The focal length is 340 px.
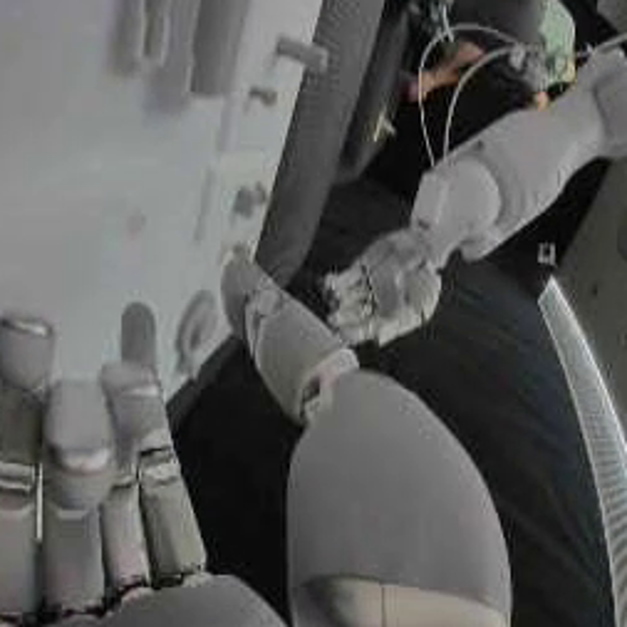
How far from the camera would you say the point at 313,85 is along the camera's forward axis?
415mm

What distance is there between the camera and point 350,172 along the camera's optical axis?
1418 mm

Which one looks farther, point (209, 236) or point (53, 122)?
point (209, 236)

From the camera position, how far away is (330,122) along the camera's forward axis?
0.571 m

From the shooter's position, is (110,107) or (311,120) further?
(311,120)

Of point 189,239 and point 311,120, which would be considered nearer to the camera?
point 189,239

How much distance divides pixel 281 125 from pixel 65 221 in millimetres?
272

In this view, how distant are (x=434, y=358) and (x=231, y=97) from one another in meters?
1.323

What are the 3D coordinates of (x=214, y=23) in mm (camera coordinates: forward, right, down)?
(151, -42, -126)

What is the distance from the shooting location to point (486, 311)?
1.984 m

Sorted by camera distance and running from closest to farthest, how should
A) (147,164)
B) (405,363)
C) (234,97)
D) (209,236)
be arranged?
(147,164) → (234,97) → (209,236) → (405,363)

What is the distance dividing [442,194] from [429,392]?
94.7 centimetres

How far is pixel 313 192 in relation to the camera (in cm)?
65.1

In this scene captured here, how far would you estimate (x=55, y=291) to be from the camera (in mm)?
139

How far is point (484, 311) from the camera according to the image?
6.457ft

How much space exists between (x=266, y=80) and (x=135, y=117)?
0.509 feet

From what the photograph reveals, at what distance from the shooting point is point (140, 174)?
0.574 feet

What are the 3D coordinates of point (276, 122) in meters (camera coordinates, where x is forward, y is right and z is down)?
(0.342, -0.032, -0.164)

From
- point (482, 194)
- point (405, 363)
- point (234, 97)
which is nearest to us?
point (234, 97)

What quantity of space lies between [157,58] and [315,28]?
0.274 meters

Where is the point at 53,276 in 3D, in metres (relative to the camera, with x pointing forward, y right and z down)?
(0.134, -0.129, -0.021)

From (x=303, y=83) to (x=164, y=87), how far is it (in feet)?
0.834

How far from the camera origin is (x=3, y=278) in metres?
0.104
